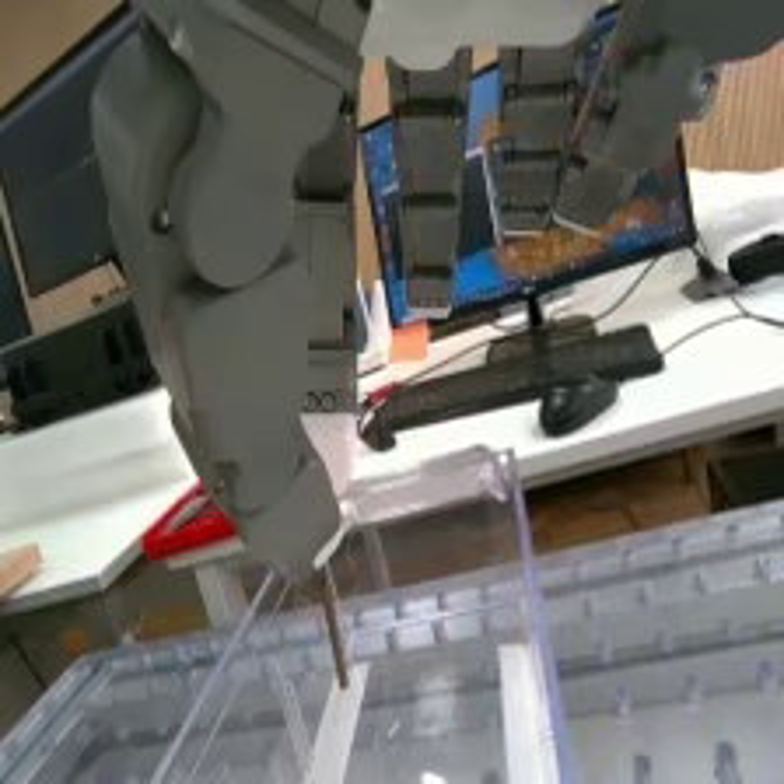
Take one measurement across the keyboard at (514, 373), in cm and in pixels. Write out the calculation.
True size ≈ 42.8 cm
Opposite edges: (376, 413), (649, 336)
Size in the image = √((649 − 376)² + (413 − 336)²) = 284 px
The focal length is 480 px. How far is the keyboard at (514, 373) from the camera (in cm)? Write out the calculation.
Depth = focal length × true size / size in the image = 480 × 42.8 / 284 = 72.3 cm
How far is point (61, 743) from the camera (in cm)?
24.5
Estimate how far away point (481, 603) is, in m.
0.24
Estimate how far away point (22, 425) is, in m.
1.01
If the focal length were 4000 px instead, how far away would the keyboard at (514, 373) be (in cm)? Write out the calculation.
Depth = focal length × true size / size in the image = 4000 × 42.8 / 284 = 602.8 cm
